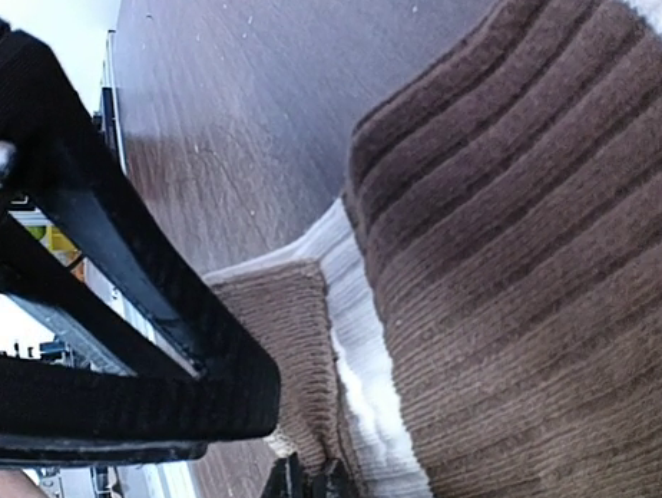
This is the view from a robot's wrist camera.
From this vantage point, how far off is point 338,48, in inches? 3.9
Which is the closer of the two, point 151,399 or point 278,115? point 151,399
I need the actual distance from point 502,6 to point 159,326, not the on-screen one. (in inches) 3.1
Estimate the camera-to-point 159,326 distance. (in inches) 3.3
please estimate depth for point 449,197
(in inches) 2.8
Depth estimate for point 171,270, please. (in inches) 3.2
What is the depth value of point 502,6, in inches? 2.4
